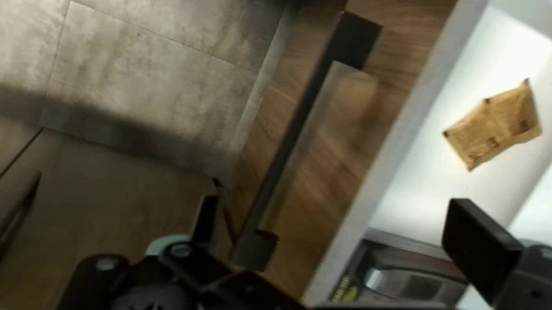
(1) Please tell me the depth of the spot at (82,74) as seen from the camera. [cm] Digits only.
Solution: 96.9
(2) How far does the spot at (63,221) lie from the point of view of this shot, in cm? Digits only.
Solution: 58.8
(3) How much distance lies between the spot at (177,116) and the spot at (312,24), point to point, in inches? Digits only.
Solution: 16.7
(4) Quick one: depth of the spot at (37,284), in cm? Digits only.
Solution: 45.2
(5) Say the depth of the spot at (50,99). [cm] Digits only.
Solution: 96.7
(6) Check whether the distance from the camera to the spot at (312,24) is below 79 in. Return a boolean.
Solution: true
